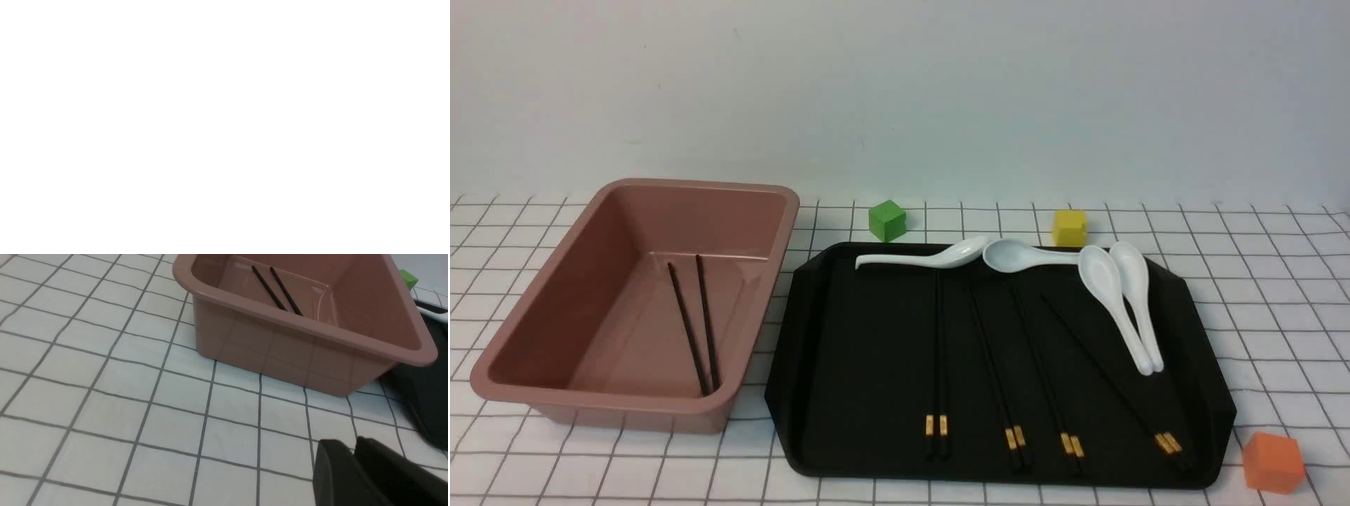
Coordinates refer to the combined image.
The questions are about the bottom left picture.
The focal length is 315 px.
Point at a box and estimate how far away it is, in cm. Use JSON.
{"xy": [280, 348], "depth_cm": 27.8}
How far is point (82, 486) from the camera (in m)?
0.204
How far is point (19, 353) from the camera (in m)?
0.263
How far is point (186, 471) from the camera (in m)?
0.229
